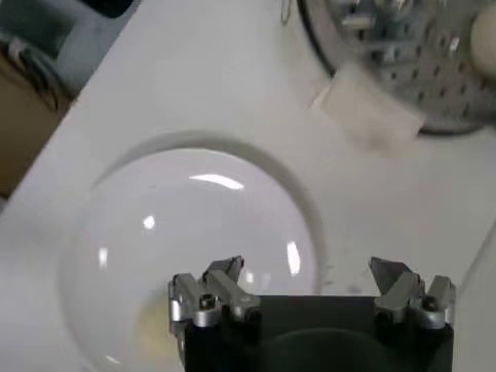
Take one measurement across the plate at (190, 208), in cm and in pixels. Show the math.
True size ≈ 30.7 cm
Edges: (65, 317), (285, 191)
Apparent size = √((285 − 65)² + (317 − 191)²) = 254 px
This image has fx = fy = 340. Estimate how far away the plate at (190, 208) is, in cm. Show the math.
Distance from the camera = focal length × true size / apparent size = 340 × 30.7 / 254 = 41.1 cm
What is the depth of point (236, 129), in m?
0.446
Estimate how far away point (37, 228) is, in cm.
40.6
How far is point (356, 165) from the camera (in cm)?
47.5
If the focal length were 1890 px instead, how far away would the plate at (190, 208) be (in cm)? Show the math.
Distance from the camera = focal length × true size / apparent size = 1890 × 30.7 / 254 = 228.4 cm
